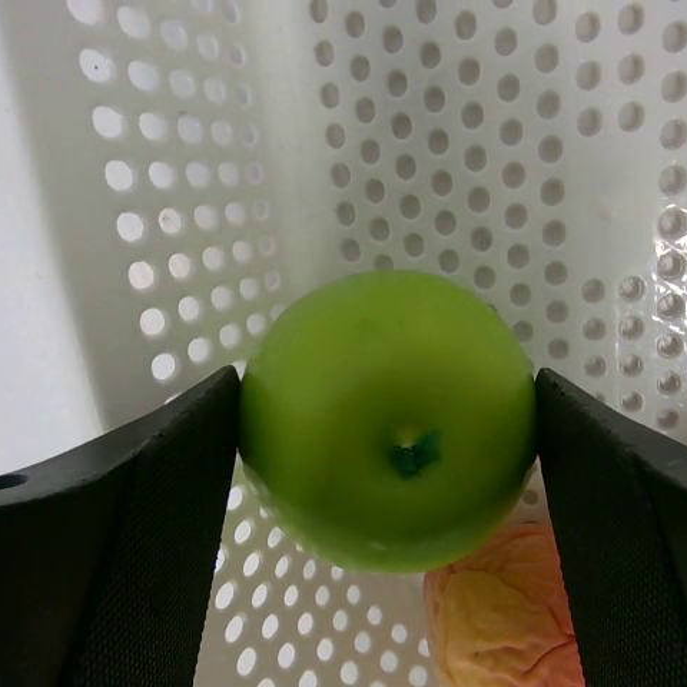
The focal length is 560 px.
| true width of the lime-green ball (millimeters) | 67 |
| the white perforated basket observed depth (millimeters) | 153 |
